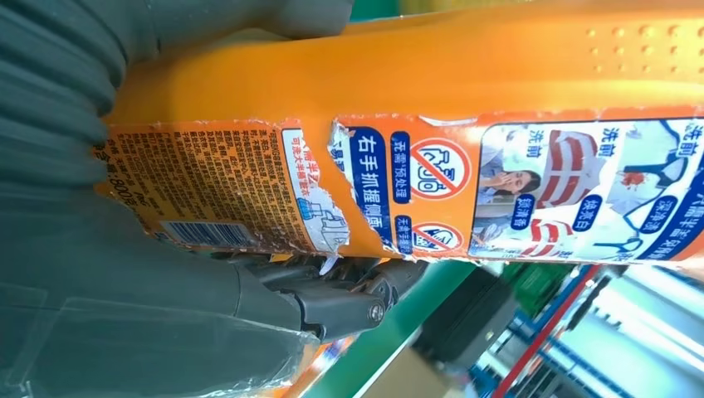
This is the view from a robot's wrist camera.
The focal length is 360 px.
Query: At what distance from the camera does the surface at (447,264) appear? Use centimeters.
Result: 68.1 cm.
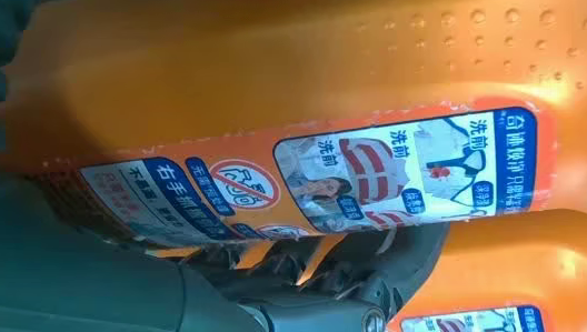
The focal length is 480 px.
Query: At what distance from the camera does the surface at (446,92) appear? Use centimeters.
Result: 9.8 cm.
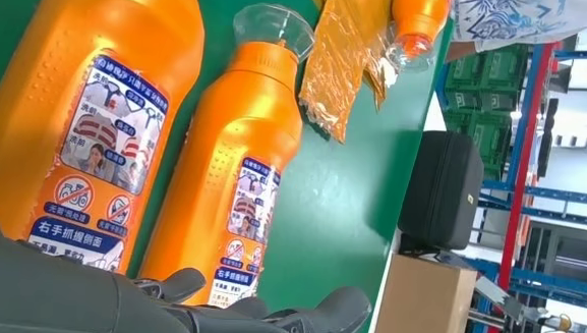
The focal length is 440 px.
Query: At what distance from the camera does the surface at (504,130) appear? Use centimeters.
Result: 285.0 cm.
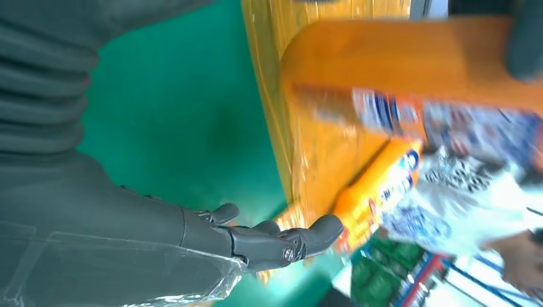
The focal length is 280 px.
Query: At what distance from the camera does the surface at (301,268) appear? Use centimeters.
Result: 60.2 cm.
